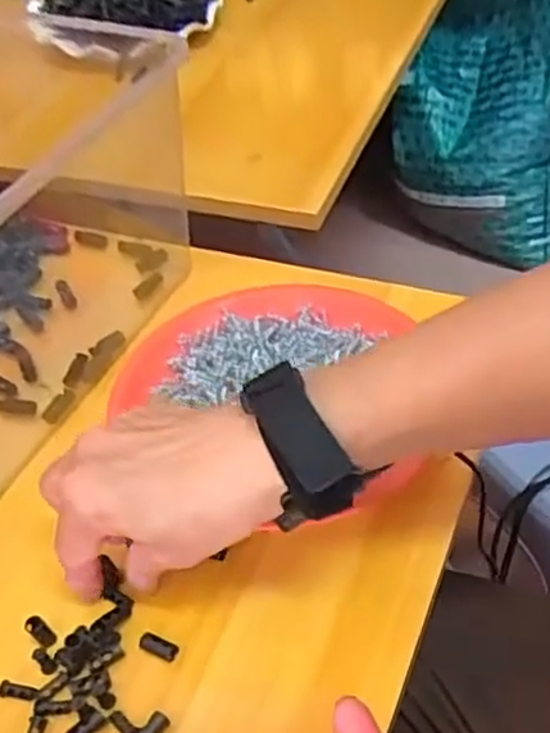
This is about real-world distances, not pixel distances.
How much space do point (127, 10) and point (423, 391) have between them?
654 mm

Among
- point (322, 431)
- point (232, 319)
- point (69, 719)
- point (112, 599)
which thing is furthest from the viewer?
point (232, 319)

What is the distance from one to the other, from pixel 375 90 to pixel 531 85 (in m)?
0.282

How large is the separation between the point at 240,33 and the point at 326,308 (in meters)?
0.739

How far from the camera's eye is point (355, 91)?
124.1cm

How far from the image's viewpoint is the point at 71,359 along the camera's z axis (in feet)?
1.734

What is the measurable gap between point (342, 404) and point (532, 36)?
4.039 ft

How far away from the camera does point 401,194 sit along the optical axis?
1430mm

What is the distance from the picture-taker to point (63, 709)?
1.137 ft

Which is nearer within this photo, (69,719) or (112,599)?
(69,719)

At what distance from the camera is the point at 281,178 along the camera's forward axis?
1.394 m

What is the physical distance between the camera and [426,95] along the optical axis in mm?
1366

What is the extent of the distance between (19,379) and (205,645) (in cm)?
23.2

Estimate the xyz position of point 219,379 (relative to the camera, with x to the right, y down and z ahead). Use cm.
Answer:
(-3.3, 1.3, 49.4)

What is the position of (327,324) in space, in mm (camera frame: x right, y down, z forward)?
(35, -22, 516)

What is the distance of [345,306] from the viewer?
1.701ft

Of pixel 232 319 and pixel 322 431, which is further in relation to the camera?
pixel 232 319

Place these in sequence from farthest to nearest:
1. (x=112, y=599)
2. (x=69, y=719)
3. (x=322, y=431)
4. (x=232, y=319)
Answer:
1. (x=232, y=319)
2. (x=112, y=599)
3. (x=69, y=719)
4. (x=322, y=431)

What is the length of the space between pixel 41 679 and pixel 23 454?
15.2 cm

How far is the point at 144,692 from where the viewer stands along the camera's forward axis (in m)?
0.354

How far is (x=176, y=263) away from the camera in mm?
602

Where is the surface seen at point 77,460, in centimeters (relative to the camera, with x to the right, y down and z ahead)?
(-8.3, 4.3, 34.1)
